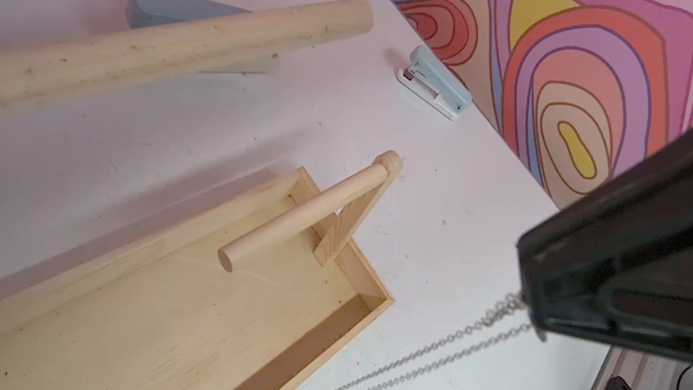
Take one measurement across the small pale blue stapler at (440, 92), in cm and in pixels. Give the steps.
Actual span ≈ 10.1 cm
Endpoints: (409, 59), (461, 115)
Apparent span = √((461 - 409)² + (115 - 59)²) = 76 px
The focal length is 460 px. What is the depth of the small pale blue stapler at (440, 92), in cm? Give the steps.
Depth = focal length × actual span / apparent span = 460 × 10.1 / 76 = 61.1 cm
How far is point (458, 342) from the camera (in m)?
0.479
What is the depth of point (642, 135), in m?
0.640
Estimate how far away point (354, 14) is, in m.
0.240
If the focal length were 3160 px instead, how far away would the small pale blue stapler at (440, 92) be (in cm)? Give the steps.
Depth = focal length × actual span / apparent span = 3160 × 10.1 / 76 = 419.9 cm
